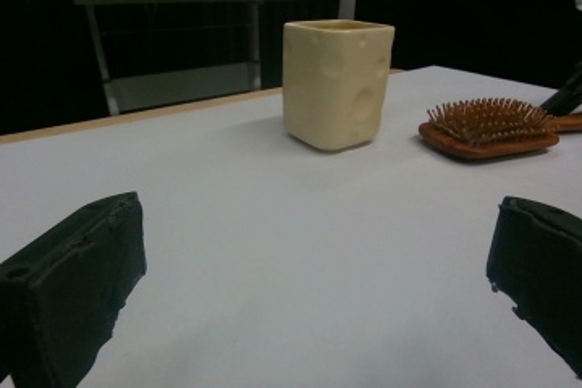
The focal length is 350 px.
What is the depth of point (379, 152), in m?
0.349
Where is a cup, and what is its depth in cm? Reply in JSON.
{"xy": [337, 50], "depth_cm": 29.2}
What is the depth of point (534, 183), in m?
0.297
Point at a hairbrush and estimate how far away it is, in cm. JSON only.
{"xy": [484, 128], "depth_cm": 32.9}
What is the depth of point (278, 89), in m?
0.628
